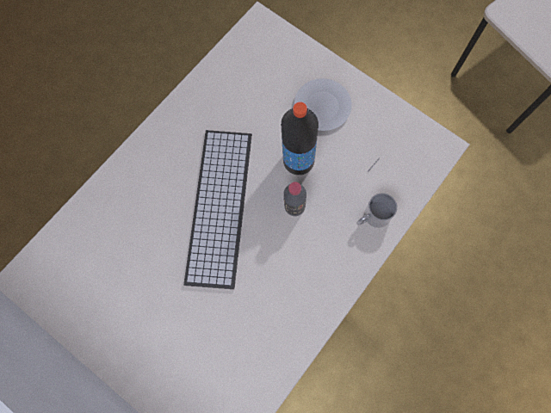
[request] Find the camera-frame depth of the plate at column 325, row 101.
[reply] 1.39 m
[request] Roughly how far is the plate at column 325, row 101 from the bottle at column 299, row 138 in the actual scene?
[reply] 0.33 m
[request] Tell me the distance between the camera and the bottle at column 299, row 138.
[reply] 1.11 m
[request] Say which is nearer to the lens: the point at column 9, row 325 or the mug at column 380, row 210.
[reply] The point at column 9, row 325
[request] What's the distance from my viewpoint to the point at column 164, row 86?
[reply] 2.35 m
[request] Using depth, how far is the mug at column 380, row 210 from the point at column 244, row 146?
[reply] 0.41 m
